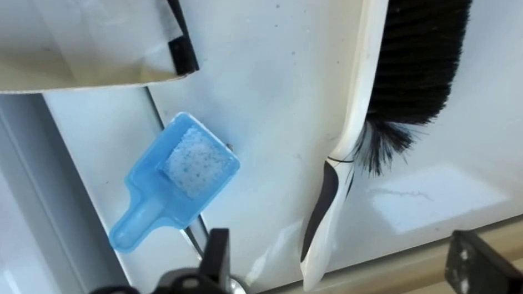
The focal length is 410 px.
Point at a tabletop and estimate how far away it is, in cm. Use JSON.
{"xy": [268, 126], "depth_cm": 34.1}
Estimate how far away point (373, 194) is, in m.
0.36
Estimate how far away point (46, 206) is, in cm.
39.7
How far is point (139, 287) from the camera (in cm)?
38.4
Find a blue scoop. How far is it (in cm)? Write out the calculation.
Pixel: (151, 192)
Edge pixels: (134, 165), (194, 219)
Apparent span = √((194 − 134)² + (219 − 165)²) = 81 px
Physical span ≈ 6.2 cm
Distance = focal length × physical span / apparent span = 410 × 6.2 / 81 = 31.4 cm
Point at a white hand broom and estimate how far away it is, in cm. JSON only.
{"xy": [356, 111], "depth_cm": 31.5}
